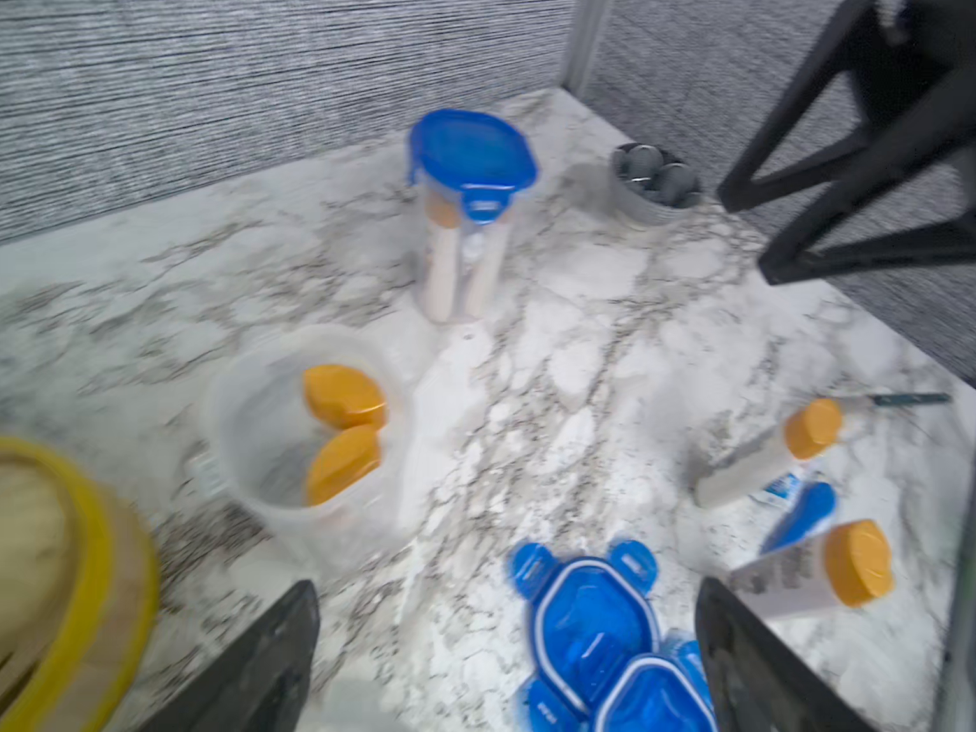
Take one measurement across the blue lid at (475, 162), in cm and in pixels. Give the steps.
Actual size ~ 8.1 cm
Edge pixels: (414, 125), (520, 190)
Size in pixels = sqrt((520 - 414)**2 + (190 - 125)**2) = 124 px
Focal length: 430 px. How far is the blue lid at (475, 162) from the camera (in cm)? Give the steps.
Distance = focal length * actual size / size in pixels = 430 * 8.1 / 124 = 28.1 cm
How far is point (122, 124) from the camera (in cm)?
36.7
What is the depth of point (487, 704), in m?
0.242
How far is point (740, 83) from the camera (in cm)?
58.5
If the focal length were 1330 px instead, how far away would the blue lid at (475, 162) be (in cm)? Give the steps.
Distance = focal length * actual size / size in pixels = 1330 * 8.1 / 124 = 86.9 cm
